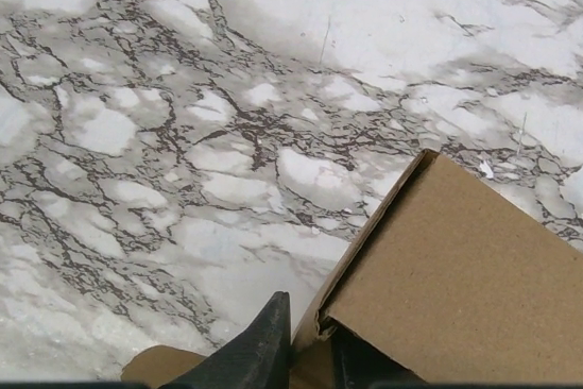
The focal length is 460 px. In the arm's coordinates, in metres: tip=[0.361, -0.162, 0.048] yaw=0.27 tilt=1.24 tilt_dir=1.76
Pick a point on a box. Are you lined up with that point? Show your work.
Box: pixel (459, 286)
Going straight down, the gripper lands at: (311, 302)
Offset right in the image ≈ 0.021 m
Offset up in the image ≈ -0.009 m (measured in the arm's xy plane; from this camera angle, the point appears above the landing spot)
Image right, in the arm's axes = (cos(yaw), sin(yaw)) = (cos(0.27), sin(0.27)) = (0.964, 0.267)
Image up, in the arm's axes = (-sin(yaw), cos(yaw)) = (-0.267, 0.964)
Move = offset right × image right + offset up × image up = 0.021 × (0.964, 0.267) + (-0.009) × (-0.267, 0.964) = (0.023, -0.003) m
Goal = tip + move = (0.361, -0.162) + (0.023, -0.003) = (0.384, -0.165) m
Distance to move = √(0.023² + (-0.003)²) = 0.023 m
Lined up (within 0.02 m)? 0.023 ≥ 0.02, so no
